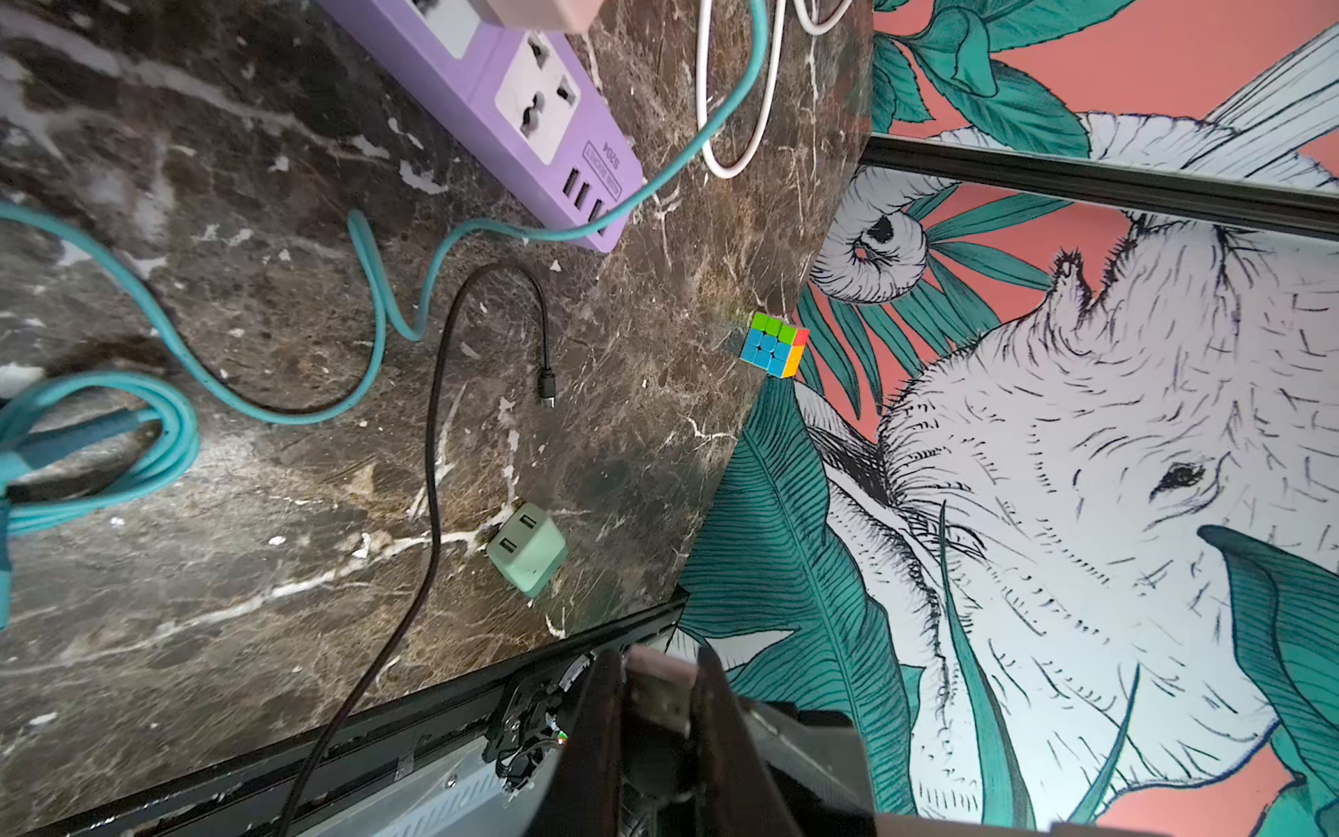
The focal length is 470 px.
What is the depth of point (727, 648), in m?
0.698
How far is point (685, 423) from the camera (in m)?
0.489
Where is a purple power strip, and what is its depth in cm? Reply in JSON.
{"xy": [443, 50], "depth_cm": 14.8}
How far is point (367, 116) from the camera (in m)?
0.163
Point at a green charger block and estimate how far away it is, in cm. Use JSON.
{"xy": [527, 550], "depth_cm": 29.2}
